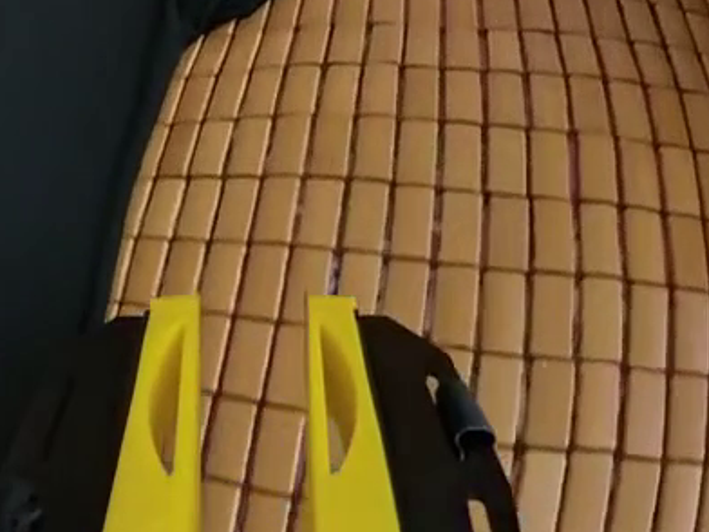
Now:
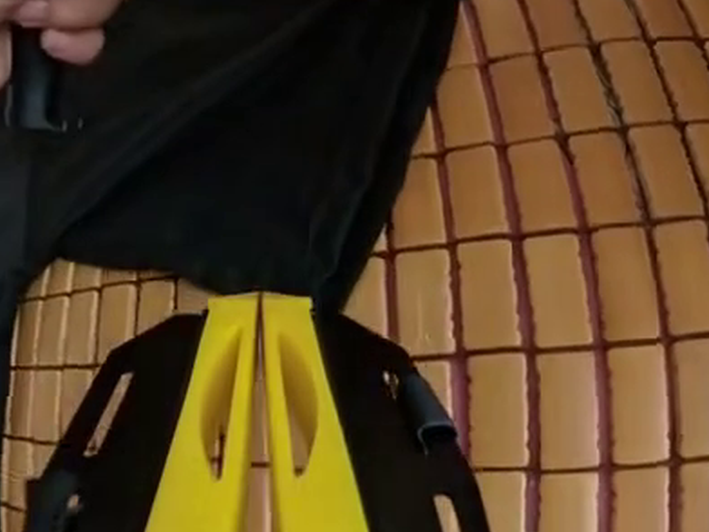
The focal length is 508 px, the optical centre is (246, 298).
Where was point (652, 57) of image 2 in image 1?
[683, 18]
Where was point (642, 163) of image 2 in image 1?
[675, 65]
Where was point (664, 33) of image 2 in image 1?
[692, 9]
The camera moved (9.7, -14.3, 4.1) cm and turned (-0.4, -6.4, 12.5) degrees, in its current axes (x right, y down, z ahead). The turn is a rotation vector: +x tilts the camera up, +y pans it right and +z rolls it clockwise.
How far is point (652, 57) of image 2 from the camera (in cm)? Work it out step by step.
In image 1: (683, 18)
Lens distortion: too large to triangulate
Depth ~ 14.9 cm
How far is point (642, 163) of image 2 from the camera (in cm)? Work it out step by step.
In image 1: (675, 65)
Lens distortion: too large to triangulate
Depth ~ 14.6 cm
